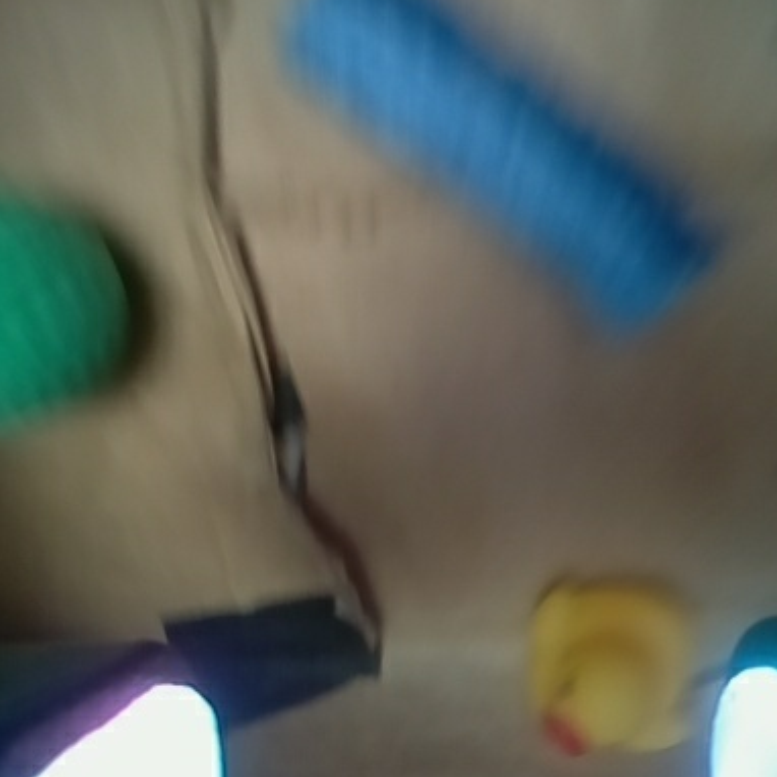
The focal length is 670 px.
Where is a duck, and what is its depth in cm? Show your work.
Position in the image: (611, 666)
Edge pixels: (527, 666), (688, 666)
Size in pixels = 688 − 527 = 161 px
Actual size ≈ 3.6 cm
Distance from the camera = focal length × actual size / size in pixels = 670 × 3.6 / 161 = 15.0 cm
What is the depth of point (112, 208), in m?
0.127
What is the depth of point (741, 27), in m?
0.107
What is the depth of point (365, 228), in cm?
12.5
